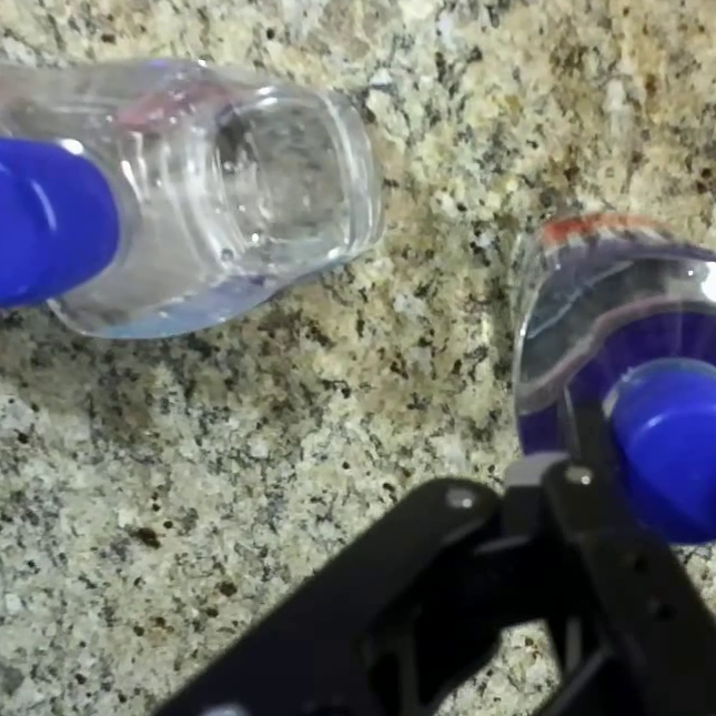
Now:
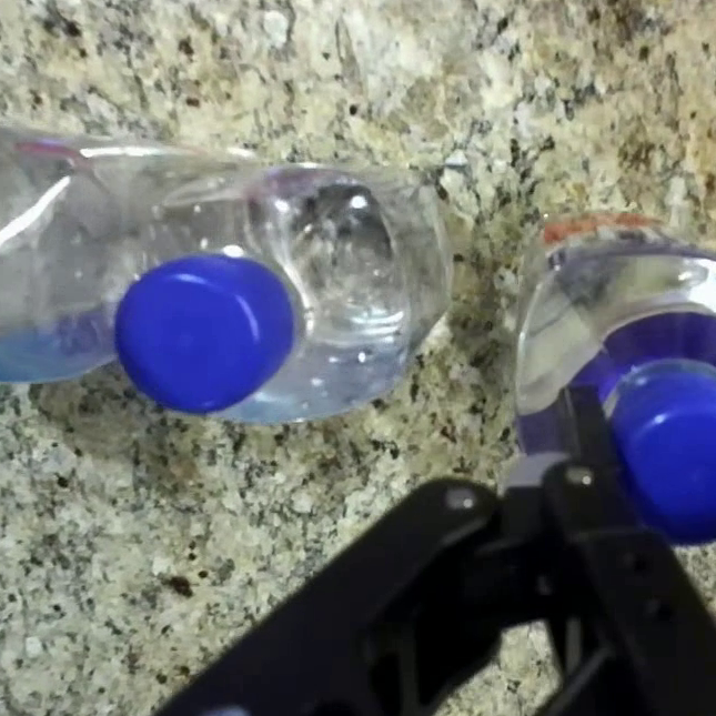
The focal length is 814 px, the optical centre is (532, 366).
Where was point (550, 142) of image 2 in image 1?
[476, 53]
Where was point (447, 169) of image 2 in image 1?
[373, 89]
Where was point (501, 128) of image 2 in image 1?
[424, 41]
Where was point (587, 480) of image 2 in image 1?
on the gripper
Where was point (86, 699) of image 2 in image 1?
[68, 654]
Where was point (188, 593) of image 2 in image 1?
[155, 544]
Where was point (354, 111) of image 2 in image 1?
[271, 35]
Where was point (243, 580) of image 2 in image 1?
[208, 528]
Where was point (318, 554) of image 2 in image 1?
[279, 500]
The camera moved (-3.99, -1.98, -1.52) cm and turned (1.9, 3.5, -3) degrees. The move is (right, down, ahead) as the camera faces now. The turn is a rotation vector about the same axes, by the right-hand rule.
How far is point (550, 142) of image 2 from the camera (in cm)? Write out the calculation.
Match in image 1: (476, 53)
Lens distortion: small
Without the rotation = (476, 53) rotated by (-1.9, -3.5, 3) degrees = (442, 78)
Parallax in x = 442 − 550 = -108 px
Pixels from centre = 442 − 532 = -90 px
Depth = (focal length × move right − pixels from centre × move ahead) / parallax = (814 × (-3.99) − (-90) × (-1.52)) / (-108) = (-3247.86 − 136.8) / (-108) = -3384.66 / (-108) = 31.3 cm
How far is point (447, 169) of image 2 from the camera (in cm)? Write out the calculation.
Match in image 1: (373, 89)
Lens distortion: small
Without the rotation = (373, 89) rotated by (-1.9, -3.5, 3) degrees = (337, 106)
Parallax in x = 337 − 447 = -110 px
Pixels from centre = 337 − 532 = -195 px
Depth = (focal length × move right − pixels from centre × move ahead) / parallax = (814 × (-3.99) − (-195) × (-1.52)) / (-110) = (-3247.86 − 296.4) / (-110) = -3544.26 / (-110) = 32.2 cm
